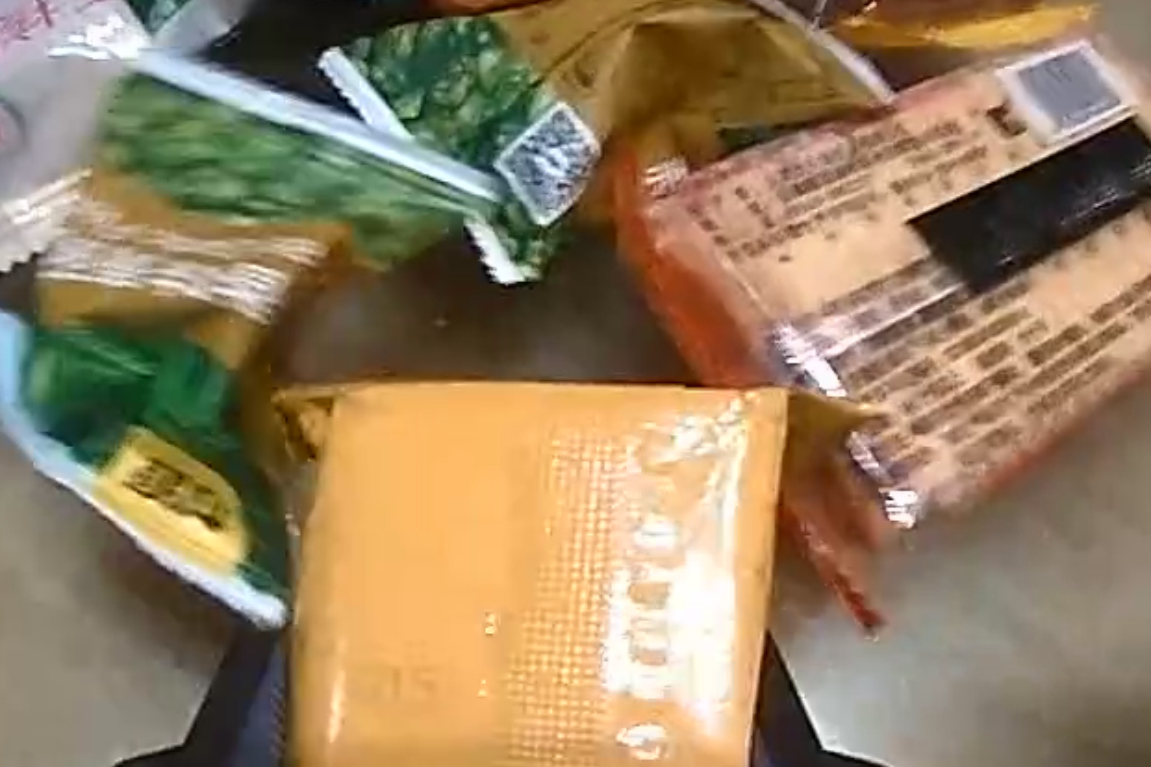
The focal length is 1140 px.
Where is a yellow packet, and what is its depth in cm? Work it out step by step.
Location: (532, 575)
Edge pixels: (291, 706), (748, 746)
Span in pixels = sqrt((748 - 291)**2 + (746 - 706)**2) = 459 px
Real span ~ 4.4 cm
Depth = focal length * real span / span in pixels = 1140 * 4.4 / 459 = 10.9 cm
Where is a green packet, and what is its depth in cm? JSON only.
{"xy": [225, 189], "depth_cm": 13.9}
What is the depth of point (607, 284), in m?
0.201
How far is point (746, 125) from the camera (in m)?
0.156
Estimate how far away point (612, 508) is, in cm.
10.8
